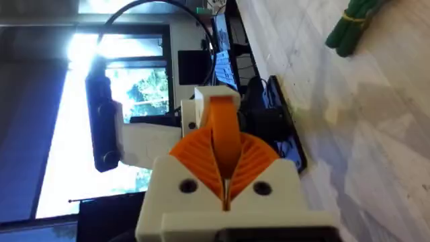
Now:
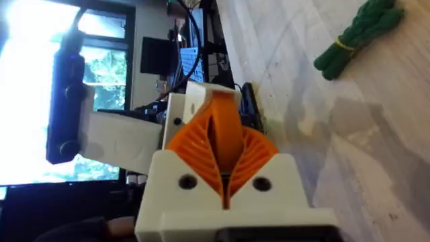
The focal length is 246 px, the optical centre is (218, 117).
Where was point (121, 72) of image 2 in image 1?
[166, 88]
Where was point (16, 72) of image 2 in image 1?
[76, 101]
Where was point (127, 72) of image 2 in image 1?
[169, 87]
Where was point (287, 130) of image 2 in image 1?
[314, 116]
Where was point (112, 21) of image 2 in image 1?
[150, 42]
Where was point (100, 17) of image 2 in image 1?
[139, 40]
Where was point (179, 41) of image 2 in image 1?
[211, 49]
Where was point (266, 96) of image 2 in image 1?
[291, 86]
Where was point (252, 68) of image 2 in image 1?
[275, 60]
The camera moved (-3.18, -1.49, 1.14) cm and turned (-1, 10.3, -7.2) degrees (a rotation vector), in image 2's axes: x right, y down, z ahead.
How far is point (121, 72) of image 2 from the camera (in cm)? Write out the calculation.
Same point in image 1: (166, 88)
Lens distortion: small
Without the rotation = (166, 88) rotated by (1, -10.3, 7.2) degrees = (122, 72)
Shift in x = 122 - 121 = 1 px, too small to triangulate
Estimated depth ≈ 307.6 cm
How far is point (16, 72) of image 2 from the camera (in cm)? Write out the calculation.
Same point in image 1: (76, 101)
Lens distortion: small
Without the rotation = (76, 101) rotated by (1, -10.3, 7.2) degrees = (13, 71)
Shift in x = 13 - 16 = -3 px, too small to triangulate
Estimated depth ≈ 253.8 cm
